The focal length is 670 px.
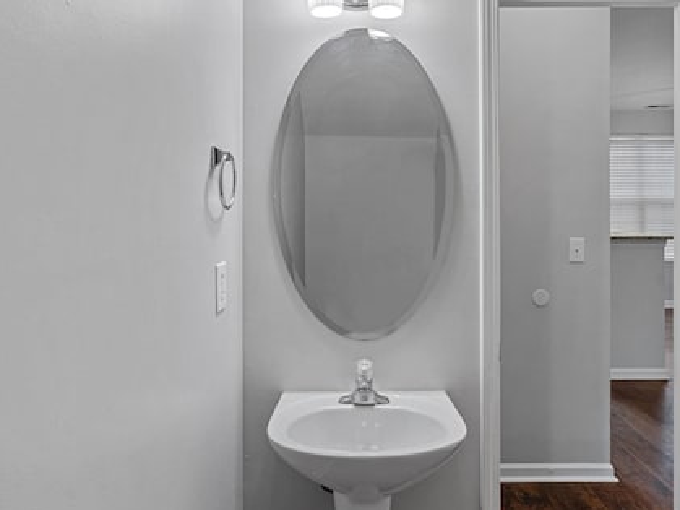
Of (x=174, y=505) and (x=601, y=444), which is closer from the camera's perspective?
(x=174, y=505)

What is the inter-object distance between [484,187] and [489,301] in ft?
1.12

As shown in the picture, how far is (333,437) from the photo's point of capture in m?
1.95

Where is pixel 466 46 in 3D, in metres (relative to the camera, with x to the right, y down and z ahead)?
(0.38, -0.63, 1.96)

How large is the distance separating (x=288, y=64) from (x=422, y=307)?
2.76ft

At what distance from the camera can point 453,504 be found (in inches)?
80.0

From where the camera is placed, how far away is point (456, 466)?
2021 millimetres

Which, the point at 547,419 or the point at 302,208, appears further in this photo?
the point at 547,419

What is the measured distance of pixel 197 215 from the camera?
1451 millimetres

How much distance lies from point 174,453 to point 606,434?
2.44 m

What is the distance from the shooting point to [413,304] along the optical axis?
2.03m

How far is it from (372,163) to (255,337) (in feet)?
2.09

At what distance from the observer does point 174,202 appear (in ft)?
4.15

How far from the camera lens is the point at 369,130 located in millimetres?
2052

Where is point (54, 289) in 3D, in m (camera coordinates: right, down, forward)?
(-0.31, 0.04, 0.77)

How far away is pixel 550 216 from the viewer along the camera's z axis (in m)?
3.06

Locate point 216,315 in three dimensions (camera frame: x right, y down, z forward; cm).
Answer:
(-30, 15, 166)

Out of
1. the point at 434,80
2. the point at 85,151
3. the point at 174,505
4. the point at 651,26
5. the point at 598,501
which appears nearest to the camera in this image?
the point at 85,151

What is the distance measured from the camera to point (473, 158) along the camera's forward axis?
199 centimetres

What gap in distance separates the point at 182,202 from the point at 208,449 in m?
0.62

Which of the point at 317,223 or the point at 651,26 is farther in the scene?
the point at 651,26

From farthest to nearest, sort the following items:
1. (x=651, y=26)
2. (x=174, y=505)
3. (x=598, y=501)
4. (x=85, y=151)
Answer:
(x=651, y=26)
(x=598, y=501)
(x=174, y=505)
(x=85, y=151)

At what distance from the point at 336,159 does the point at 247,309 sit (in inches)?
20.8
